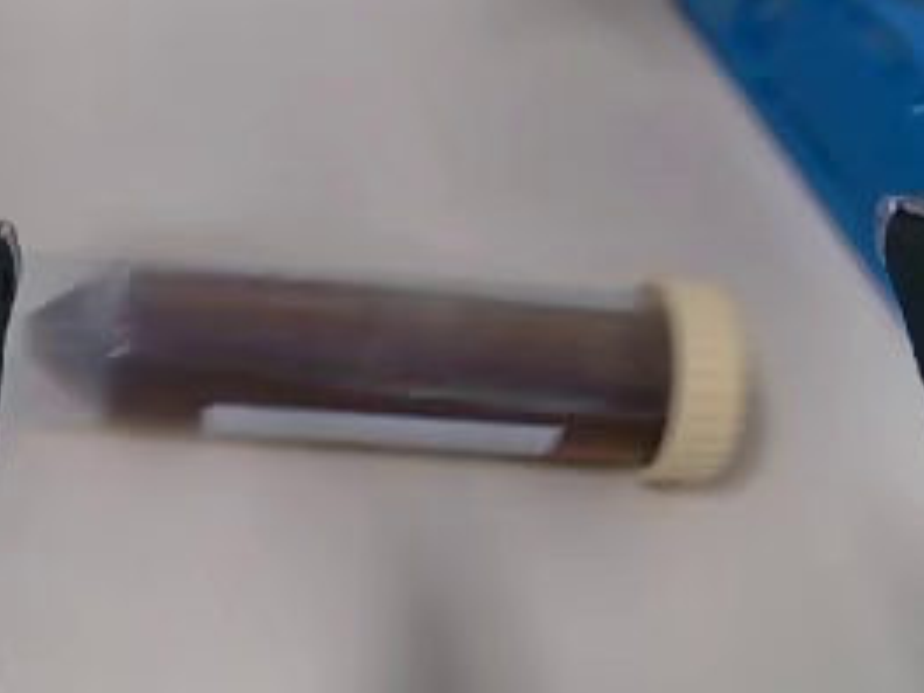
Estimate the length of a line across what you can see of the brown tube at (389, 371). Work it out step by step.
Physical size ≈ 2.6 cm
Edges: (386, 450), (393, 282)
Size in the image = sqrt((393 - 386)^2 + (450 - 282)^2) = 168 px
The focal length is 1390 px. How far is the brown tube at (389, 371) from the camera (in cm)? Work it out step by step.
Depth = focal length * physical size / size in the image = 1390 * 2.6 / 168 = 21.5 cm
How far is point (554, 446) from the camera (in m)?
0.215
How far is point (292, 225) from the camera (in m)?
0.251
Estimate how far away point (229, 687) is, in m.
0.181
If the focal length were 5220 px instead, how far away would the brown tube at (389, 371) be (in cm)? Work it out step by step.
Depth = focal length * physical size / size in the image = 5220 * 2.6 / 168 = 80.8 cm
